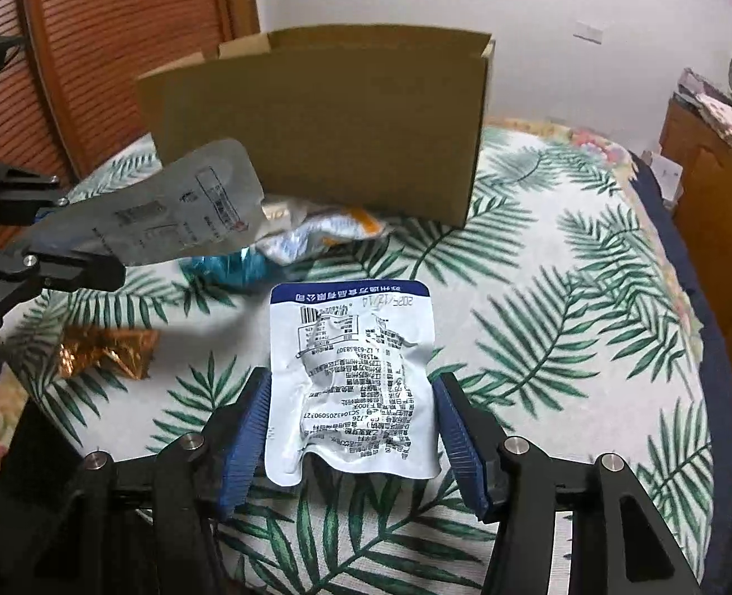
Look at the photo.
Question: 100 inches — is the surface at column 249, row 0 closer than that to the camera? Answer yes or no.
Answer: yes

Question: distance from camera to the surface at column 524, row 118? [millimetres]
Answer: Looks like 1672 millimetres.

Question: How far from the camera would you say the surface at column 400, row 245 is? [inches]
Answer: 9.0 inches from the camera.

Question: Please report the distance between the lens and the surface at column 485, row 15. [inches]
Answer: Close to 50.4 inches.

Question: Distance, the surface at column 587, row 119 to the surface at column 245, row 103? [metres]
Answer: Around 2.102 metres, point to point.

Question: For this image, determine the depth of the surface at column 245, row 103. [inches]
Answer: Somewhere near 8.3 inches.

